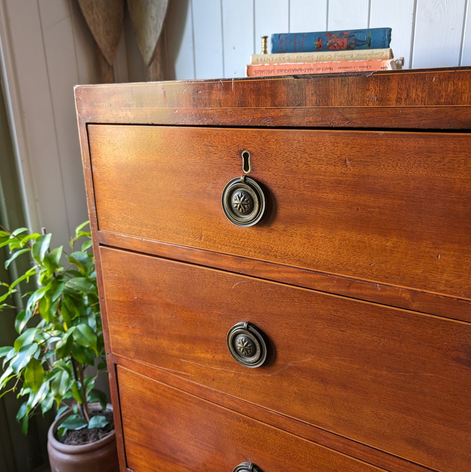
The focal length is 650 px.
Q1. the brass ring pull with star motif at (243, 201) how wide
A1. ~2.1 inches

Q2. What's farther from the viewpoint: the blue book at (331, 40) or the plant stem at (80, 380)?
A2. the plant stem

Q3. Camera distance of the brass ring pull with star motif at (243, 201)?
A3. ~32.2 inches

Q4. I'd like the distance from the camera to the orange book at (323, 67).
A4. ~35.6 inches

